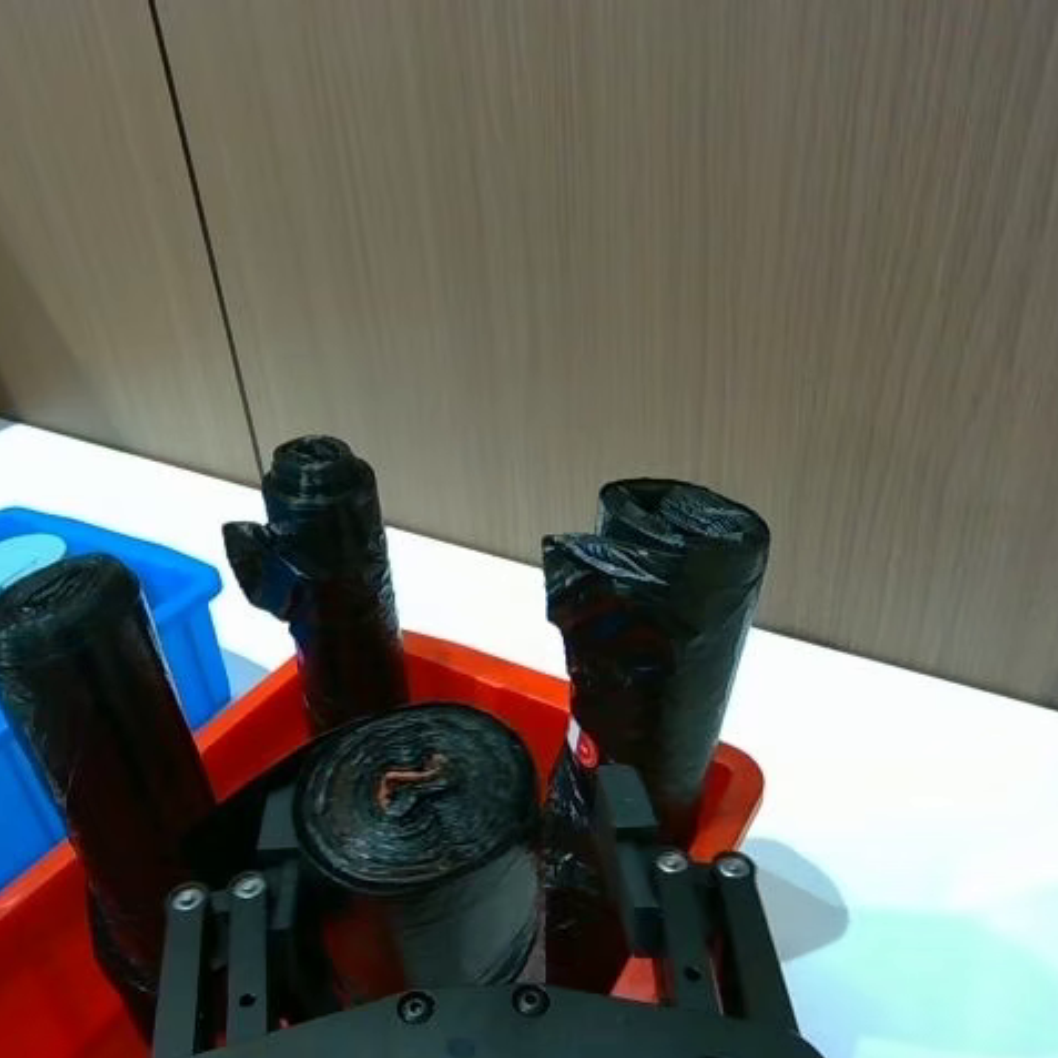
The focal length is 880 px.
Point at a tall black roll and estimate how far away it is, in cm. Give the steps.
Location: (313, 566)
Opposite edges: (248, 595), (390, 570)
Apparent span = sqrt((390 - 248)^2 + (595 - 570)^2) = 144 px
True span ≈ 5.0 cm
Depth = focal length * true span / apparent span = 880 * 5.0 / 144 = 30.6 cm
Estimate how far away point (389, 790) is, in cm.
15.7
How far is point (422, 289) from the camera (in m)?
0.48
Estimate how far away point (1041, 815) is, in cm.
33.3
